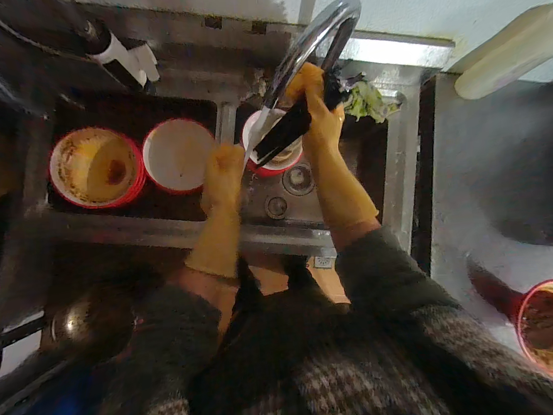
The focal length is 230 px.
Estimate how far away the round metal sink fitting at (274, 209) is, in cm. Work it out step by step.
Edges: (276, 196), (276, 219)
Real size ≈ 7.8 cm
Size in the image = 219 - 196 = 23 px
Distance from the camera = focal length * real size / size in the image = 230 * 7.8 / 23 = 78.0 cm
